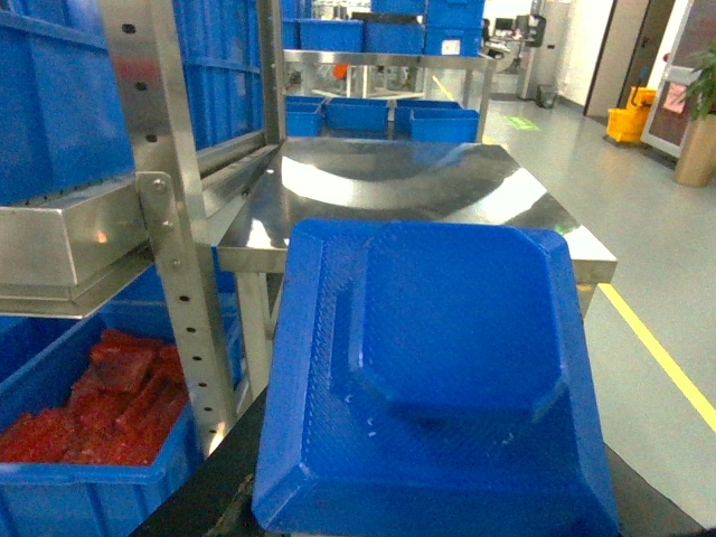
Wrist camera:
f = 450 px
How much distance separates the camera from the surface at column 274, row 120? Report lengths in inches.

41.9 in

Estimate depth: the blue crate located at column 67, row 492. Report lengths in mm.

619 mm

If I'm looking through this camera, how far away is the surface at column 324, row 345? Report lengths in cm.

6.4 cm

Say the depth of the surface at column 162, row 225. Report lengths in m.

0.499 m

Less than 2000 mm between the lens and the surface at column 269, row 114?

yes

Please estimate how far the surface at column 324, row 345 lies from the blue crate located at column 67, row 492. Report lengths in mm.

744 mm

